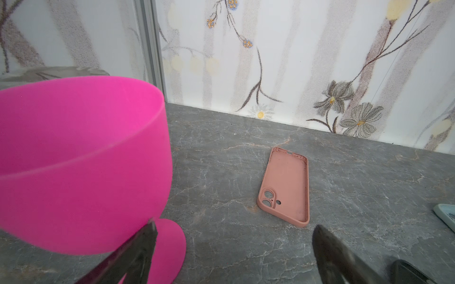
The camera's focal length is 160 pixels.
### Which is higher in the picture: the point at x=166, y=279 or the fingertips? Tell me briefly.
The fingertips are higher in the picture.

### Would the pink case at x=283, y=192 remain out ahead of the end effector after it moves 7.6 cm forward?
Yes.

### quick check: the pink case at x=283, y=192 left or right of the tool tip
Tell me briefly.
Right, no doubt.

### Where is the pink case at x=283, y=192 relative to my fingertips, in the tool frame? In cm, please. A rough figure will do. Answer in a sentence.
In the end effector's own frame, reaching the pink case at x=283, y=192 takes a move of 8 cm right, 10 cm down and 13 cm forward.

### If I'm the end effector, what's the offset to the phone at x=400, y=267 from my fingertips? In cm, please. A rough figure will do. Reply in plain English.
20 cm right, 13 cm down and 4 cm forward in the gripper frame.

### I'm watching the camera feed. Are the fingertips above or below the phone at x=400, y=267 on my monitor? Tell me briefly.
The fingertips appear above the phone at x=400, y=267 in the image.

